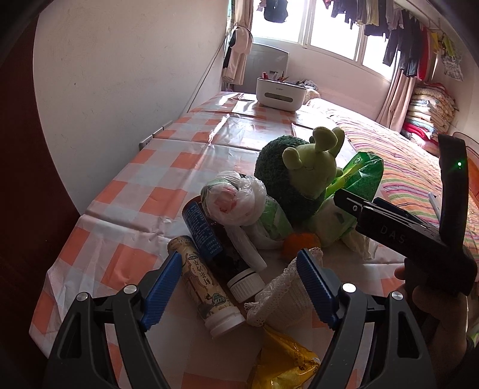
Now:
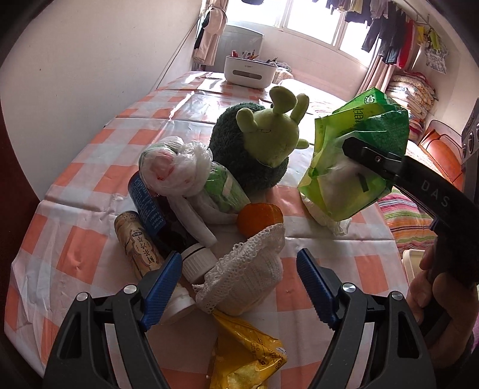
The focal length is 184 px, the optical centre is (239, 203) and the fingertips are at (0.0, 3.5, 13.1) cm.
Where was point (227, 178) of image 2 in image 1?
[277, 210]
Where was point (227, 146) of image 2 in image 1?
[274, 182]
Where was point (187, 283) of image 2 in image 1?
[237, 303]
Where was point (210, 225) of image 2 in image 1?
[260, 251]
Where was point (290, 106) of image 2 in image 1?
[331, 145]
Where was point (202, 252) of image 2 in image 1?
[253, 277]
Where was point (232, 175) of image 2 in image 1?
[280, 207]
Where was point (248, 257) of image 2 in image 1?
[293, 277]
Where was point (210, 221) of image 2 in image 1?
[261, 247]
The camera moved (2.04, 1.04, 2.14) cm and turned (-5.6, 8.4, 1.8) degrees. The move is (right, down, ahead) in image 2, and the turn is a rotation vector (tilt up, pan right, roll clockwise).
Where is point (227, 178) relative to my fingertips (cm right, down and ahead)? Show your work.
Same point in image 1: (277, 210)
Lens distortion: small
Corrected for the turn = (277, 210) rotated by (5.6, -8.4, -1.8) degrees = (249, 191)
Disparity in x = 249 - 227 = 22 px
Pixels from centre = 249 - 239 = 10 px
Depth = (focal length * move right - pixels from centre * move ahead) / disparity = (184 * 2.04 - 10 * 2.14) / 22 = (375.36 - 21.4) / 22 = 353.96 / 22 = 16.1 cm
Right of the camera = (x - centre x) * depth / focal length = (227 - 239) * 16.1 / 184 = -1.1 cm
Down from the camera = (y - centre y) * depth / focal length = (178 - 203) * 16.1 / 184 = -2.2 cm
Offset = (right, down, depth) - fingertips = (-1.1, -2.2, 16.1) - (0.0, 3.5, 13.1) = (-1.1, -5.7, 3.0) cm
Between the fingers? no
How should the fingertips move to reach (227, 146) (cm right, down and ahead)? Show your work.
Same point in image 1: (274, 182)
Lens distortion: small
Corrected for the turn = (274, 182) rotated by (5.6, -8.4, -1.8) degrees = (246, 163)
Disparity in x = 246 - 227 = 19 px
Pixels from centre = 246 - 239 = 7 px
Depth = (focal length * move right - pixels from centre * move ahead) / disparity = (184 * 2.04 - 7 * 2.14) / 19 = (375.36 - 14.98) / 19 = 360.38 / 19 = 19.0 cm
Right of the camera = (x - centre x) * depth / focal length = (227 - 239) * 19.0 / 184 = -1.2 cm
Down from the camera = (y - centre y) * depth / focal length = (146 - 203) * 19.0 / 184 = -5.9 cm
Offset = (right, down, depth) - fingertips = (-1.2, -5.9, 19.0) - (0.0, 3.5, 13.1) = (-1.2, -9.4, 5.9) cm
Between the fingers? no
